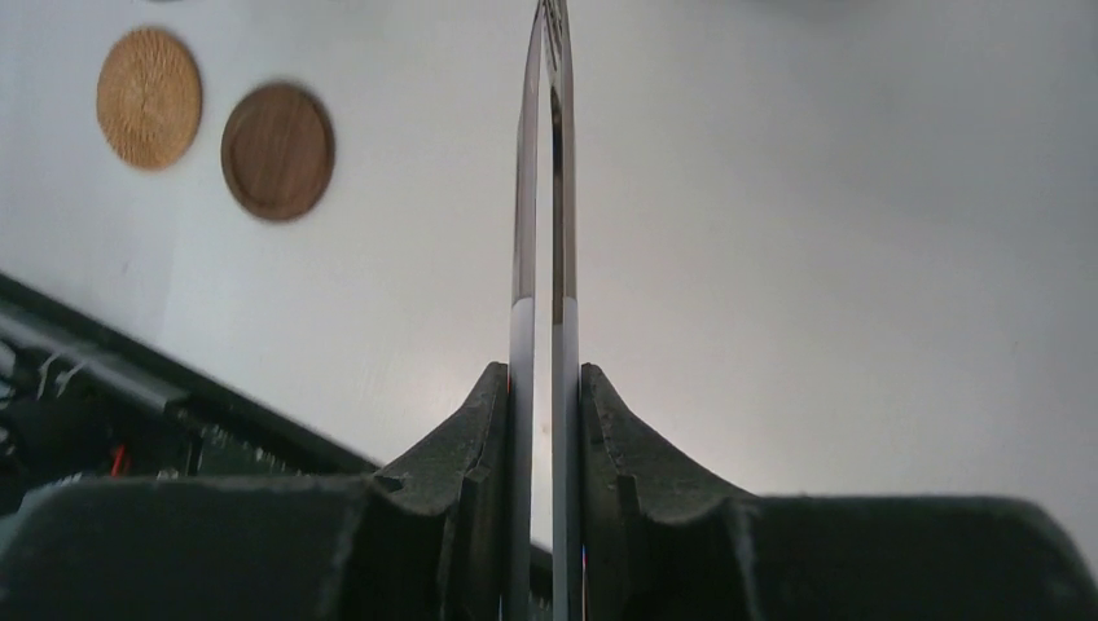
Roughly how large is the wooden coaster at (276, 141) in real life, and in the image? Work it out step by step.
Physical size ~ 8.9 cm
Edge pixels: (277, 83), (277, 220)
Size in the image = 220 - 83 = 137 px
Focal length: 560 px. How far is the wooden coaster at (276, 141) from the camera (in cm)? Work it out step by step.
Distance from the camera = focal length * physical size / size in the image = 560 * 8.9 / 137 = 36.4 cm
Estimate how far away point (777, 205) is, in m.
0.28
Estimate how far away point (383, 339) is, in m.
0.36
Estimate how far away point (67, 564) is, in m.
0.03
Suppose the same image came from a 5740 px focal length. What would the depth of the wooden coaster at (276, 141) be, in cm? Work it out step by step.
Distance from the camera = focal length * physical size / size in the image = 5740 * 8.9 / 137 = 372.9 cm
